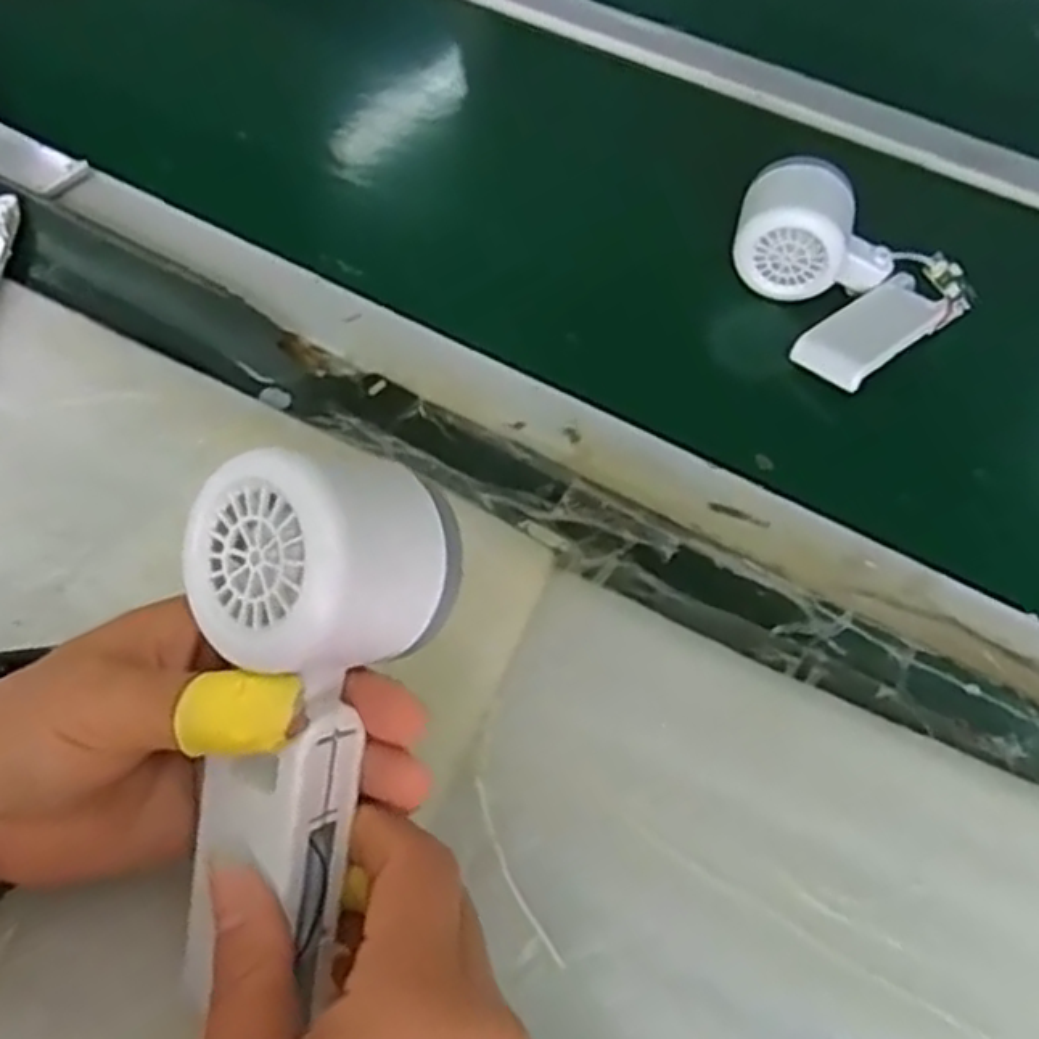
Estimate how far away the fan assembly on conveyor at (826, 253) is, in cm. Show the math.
Endpoints: (753, 180), (940, 330)
True size ≈ 12.6 cm
Apparent size = √((940 − 753)² + (330 − 180)²) = 240 px
Focal length ≈ 980 px
Distance = focal length × true size ÷ apparent size = 980 × 12.6 ÷ 240 = 51.5 cm
